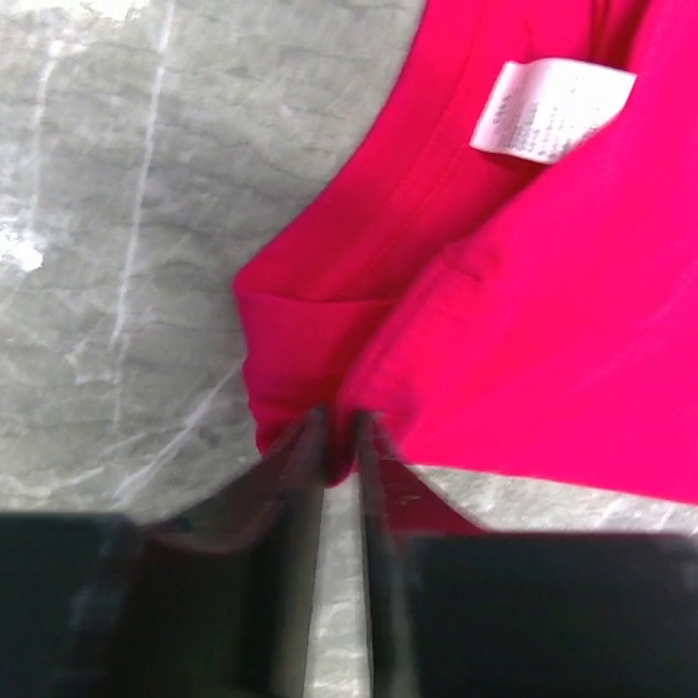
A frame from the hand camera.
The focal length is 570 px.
(1) right or left: gripper position relative to the small white tag in the photo?
Options: right | left
Solution: left
(2) Is the direct distance between the red fabric @ [604, 319] and the gripper's fingertips over 200 mm?
Options: No | Yes
Solution: No
(3) with the small white tag as reference, is the red fabric @ [604, 319] up or down in the image
Options: up | down
Solution: down
